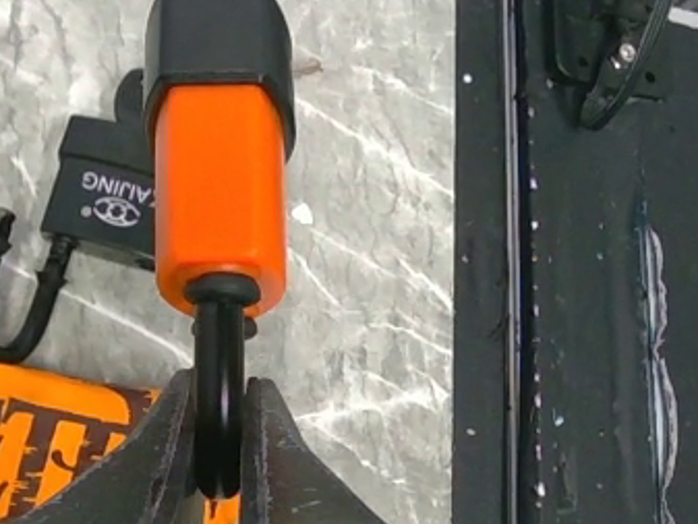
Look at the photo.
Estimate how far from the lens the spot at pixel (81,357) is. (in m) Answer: It's about 0.301 metres away.
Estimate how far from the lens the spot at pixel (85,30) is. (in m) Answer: It's about 0.337 metres away.
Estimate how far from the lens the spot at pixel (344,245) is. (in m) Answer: It's about 0.355 metres away.
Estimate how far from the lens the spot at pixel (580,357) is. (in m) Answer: It's about 0.383 metres away.
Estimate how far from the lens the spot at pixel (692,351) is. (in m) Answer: It's about 0.404 metres away.
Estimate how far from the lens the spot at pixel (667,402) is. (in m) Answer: It's about 0.391 metres away.
